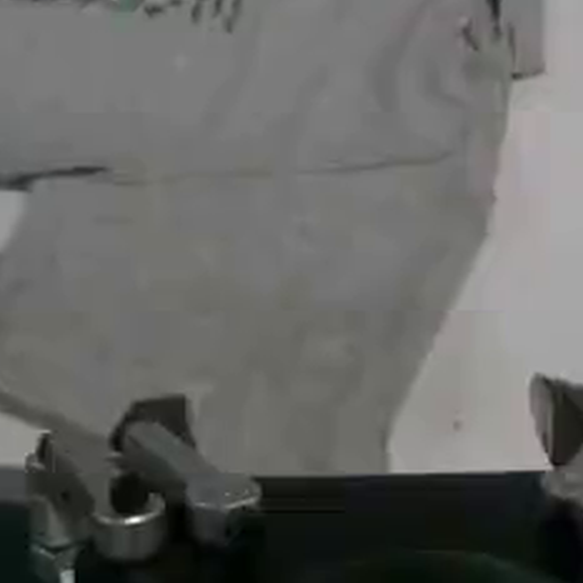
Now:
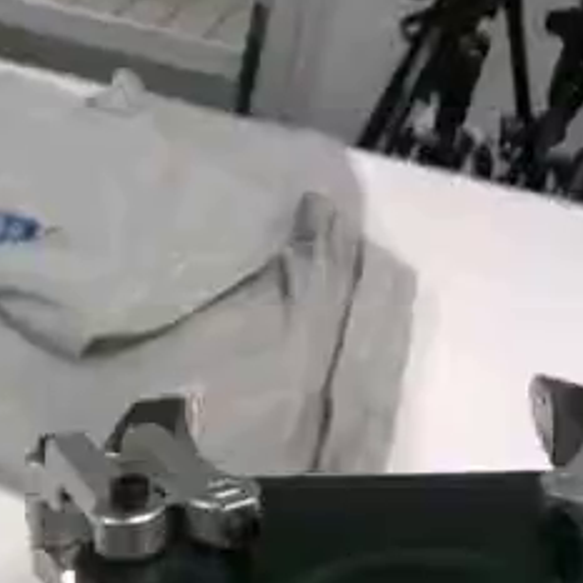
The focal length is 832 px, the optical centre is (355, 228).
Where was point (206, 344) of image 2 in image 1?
out of view
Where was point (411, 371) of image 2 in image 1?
out of view
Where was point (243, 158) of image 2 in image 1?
out of view
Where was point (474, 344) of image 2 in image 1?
out of view
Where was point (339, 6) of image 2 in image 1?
out of view
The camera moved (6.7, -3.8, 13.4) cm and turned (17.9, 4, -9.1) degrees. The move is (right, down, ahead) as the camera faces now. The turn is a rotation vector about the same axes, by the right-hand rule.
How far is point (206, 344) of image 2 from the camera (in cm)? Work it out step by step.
In image 1: out of view, so can't triangulate
Estimated depth ≈ 37.7 cm
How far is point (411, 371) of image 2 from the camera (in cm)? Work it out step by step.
In image 1: out of view, so can't triangulate
Estimated depth ≈ 39.9 cm
